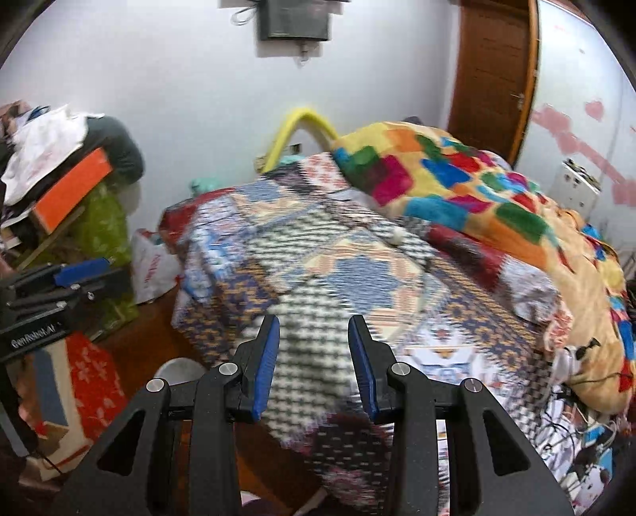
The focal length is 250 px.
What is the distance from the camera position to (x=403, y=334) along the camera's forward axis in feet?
1.152

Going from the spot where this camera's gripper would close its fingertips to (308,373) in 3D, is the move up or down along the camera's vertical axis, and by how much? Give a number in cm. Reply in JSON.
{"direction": "down", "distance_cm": 13.1}

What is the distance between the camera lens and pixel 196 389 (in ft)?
0.220

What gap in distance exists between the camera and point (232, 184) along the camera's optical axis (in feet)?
4.211

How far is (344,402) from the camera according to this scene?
299mm

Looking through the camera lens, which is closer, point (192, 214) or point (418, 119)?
point (192, 214)

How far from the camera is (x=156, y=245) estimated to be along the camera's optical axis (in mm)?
887

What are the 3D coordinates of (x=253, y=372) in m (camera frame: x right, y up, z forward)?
(-0.020, -0.039, 0.079)

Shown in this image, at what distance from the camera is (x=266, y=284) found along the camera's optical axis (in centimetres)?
43.0

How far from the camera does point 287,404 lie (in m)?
0.344

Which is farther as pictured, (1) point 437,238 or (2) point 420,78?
(2) point 420,78

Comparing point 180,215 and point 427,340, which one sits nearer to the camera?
point 427,340

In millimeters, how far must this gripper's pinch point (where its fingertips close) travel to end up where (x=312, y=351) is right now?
234

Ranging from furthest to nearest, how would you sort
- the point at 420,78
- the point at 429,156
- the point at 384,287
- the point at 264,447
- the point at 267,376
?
the point at 420,78, the point at 429,156, the point at 264,447, the point at 384,287, the point at 267,376

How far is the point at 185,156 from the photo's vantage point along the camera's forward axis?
1015 millimetres

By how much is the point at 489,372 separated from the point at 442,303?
0.506ft

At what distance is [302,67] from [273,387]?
4.821 ft

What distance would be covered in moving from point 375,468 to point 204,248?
1.568 ft

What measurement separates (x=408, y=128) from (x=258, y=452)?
4.046ft

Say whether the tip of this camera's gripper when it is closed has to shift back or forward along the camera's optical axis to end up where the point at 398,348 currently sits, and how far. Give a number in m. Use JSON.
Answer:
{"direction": "forward", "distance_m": 0.207}

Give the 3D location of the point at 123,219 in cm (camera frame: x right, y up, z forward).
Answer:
(-75.8, 17.6, 76.9)

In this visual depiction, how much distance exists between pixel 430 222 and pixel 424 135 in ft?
1.560

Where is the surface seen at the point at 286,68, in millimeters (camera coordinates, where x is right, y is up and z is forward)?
(-131, 1043, 1010)

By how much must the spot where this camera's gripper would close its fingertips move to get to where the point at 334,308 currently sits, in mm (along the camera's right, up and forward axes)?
(38, -37, 260)

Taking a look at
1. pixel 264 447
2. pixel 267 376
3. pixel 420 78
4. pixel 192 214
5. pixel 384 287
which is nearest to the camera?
pixel 267 376

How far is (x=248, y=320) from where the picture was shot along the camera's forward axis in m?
0.395

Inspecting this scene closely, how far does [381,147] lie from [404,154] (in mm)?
82
